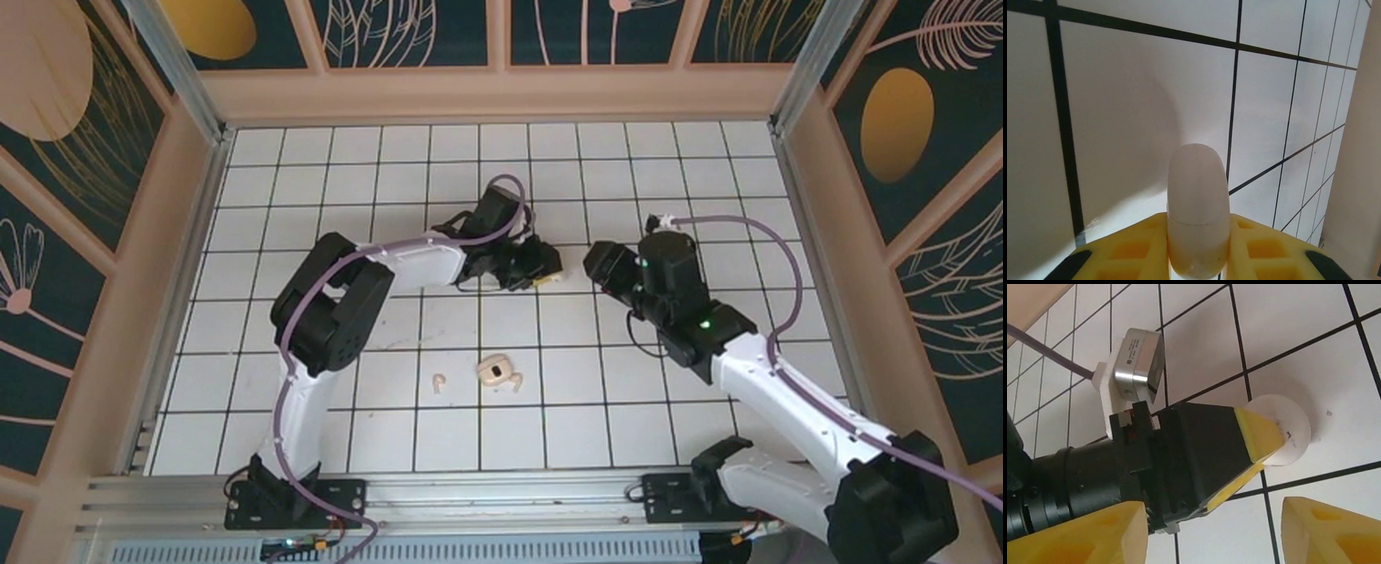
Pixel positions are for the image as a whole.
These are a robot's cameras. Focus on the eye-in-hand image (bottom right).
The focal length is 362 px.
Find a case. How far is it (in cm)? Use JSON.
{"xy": [1289, 424], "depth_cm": 23.7}
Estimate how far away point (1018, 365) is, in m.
0.700
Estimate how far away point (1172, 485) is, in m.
0.190
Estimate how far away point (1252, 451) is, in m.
0.203
